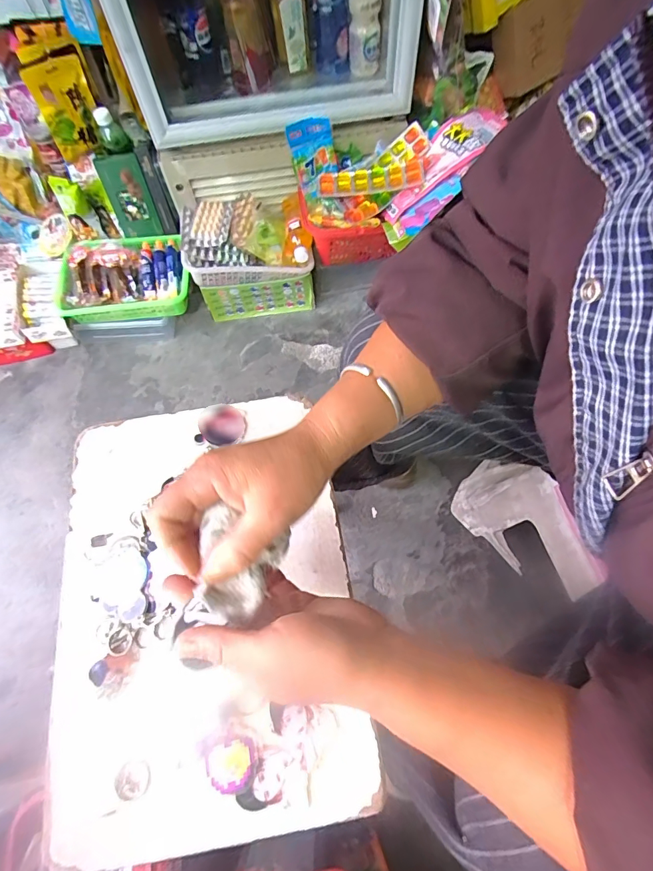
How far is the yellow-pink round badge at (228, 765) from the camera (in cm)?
29.6
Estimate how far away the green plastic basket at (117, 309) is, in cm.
92.3
